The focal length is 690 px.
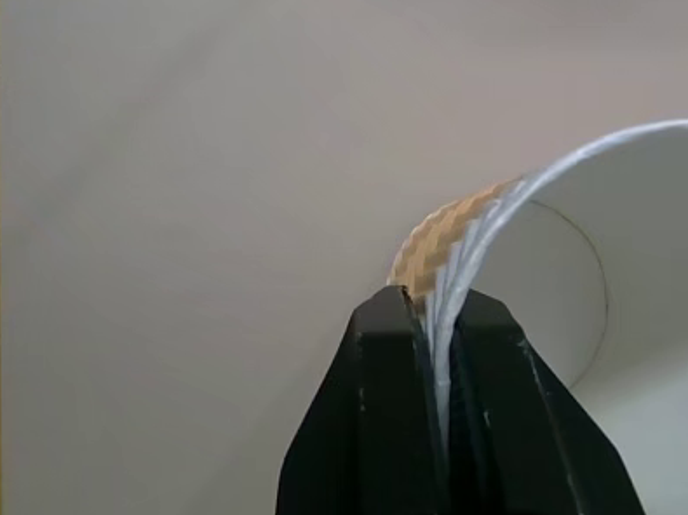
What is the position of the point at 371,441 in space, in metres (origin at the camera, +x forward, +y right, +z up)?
(0.064, 0.003, -0.017)

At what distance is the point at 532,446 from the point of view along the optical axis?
0.06 meters

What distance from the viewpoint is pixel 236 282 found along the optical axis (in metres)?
0.17

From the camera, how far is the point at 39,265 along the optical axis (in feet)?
0.54

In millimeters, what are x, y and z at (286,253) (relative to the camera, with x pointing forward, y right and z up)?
(170, -14, 1)

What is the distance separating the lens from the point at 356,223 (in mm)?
171

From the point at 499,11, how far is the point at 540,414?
0.14 m

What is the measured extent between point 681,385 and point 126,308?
0.12 metres

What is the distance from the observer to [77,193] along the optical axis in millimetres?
166

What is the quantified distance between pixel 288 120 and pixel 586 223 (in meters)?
0.07

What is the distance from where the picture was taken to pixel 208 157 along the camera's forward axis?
16.8 centimetres

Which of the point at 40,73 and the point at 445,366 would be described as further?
the point at 40,73

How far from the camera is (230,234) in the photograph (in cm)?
16.9

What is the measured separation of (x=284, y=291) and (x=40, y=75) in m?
0.08

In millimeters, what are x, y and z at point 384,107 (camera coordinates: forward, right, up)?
(172, 10, 38)

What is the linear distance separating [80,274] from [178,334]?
2.8cm

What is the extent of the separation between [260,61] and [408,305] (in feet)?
0.34

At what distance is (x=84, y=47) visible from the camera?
6.51 inches

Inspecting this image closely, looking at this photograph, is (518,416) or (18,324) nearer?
(518,416)

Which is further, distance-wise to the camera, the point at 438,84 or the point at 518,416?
the point at 438,84

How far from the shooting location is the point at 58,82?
0.17 meters
